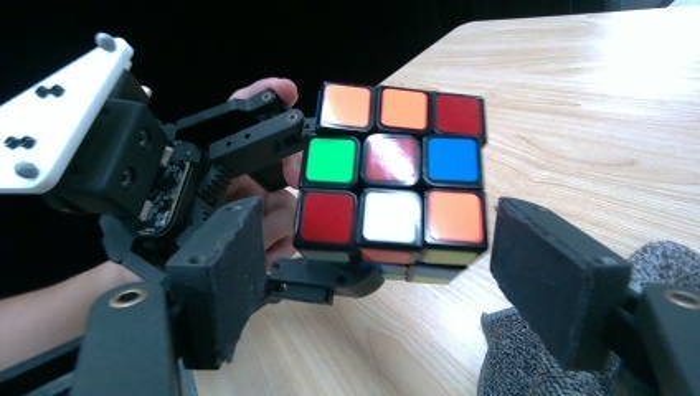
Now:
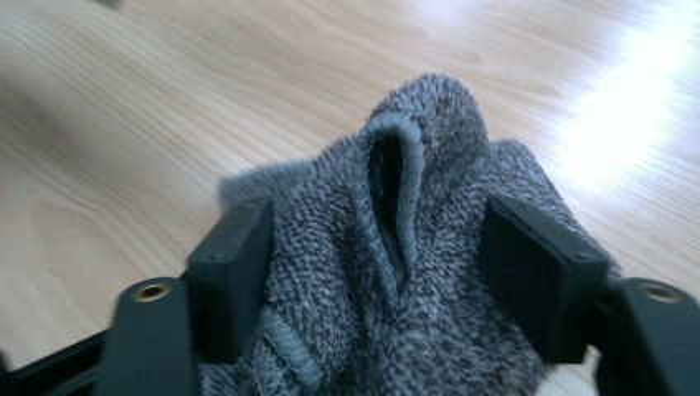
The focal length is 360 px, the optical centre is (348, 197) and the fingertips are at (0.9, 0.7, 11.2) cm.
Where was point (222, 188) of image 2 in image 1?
[483, 320]
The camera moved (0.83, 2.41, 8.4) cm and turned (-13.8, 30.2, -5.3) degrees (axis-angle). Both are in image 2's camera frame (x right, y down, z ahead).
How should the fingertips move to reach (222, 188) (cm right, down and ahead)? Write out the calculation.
Same point in image 1: (483, 320)
Lens distortion: small
With the camera's turn undone = (483, 320) rotated by (13.8, -30.2, 5.3) degrees = (278, 226)
Shift in x = 278 - 222 = 56 px
Pixels from centre = 278 - 348 = -70 px
Depth = (focal length · move right - pixels from centre · move ahead) / shift = (360 · 0.83 - (-70) · 8.4) / 56 = (298.8 - (-588)) / 56 = 886.8 / 56 = 15.8 cm
Right of the camera = (x - centre x) · depth / focal length = (222 - 348) · 15.8 / 360 = -5.5 cm
Down from the camera = (y - centre y) · depth / focal length = (188 - 197) · 15.8 / 360 = -0.4 cm
Offset = (right, down, depth) - fingertips = (-5.5, -0.4, 15.8) - (0.9, 0.7, 11.2) = (-6.4, -1.1, 4.6) cm
If I closed now, would that point be between the fingertips? no
